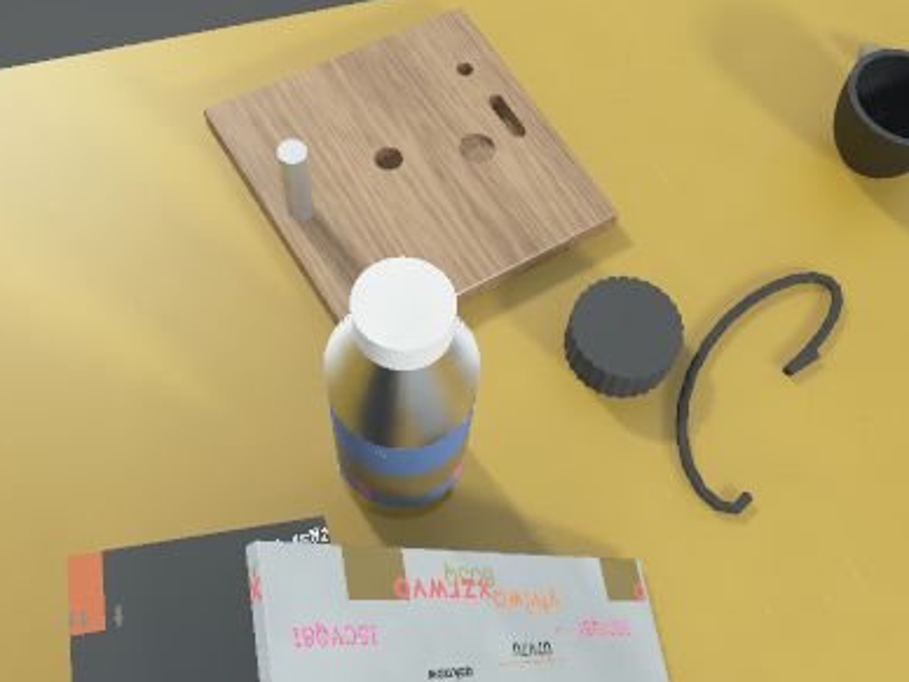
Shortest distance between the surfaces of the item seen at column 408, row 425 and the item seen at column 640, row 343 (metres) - 0.057 meters
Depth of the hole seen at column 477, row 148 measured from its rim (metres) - 0.004 meters
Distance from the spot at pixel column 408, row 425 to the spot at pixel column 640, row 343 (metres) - 0.137 meters
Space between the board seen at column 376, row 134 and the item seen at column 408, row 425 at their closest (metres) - 0.023 meters
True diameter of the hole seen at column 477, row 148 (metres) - 0.016 meters
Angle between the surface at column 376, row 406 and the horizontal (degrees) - 66 degrees
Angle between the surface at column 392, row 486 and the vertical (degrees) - 0 degrees
